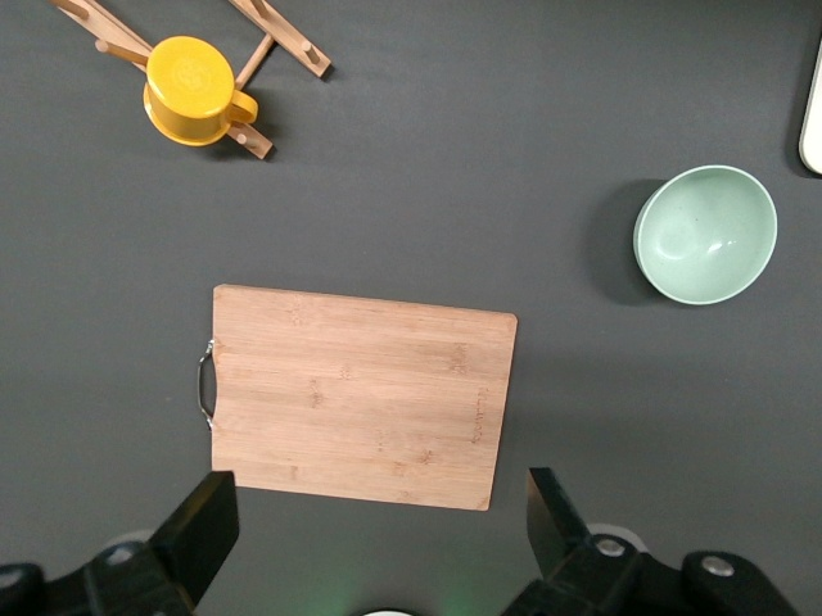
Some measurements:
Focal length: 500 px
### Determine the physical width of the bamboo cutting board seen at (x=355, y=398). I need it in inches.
Somewhere near 12.7 in.

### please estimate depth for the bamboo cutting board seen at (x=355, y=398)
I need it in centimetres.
It's 56.0 cm away.

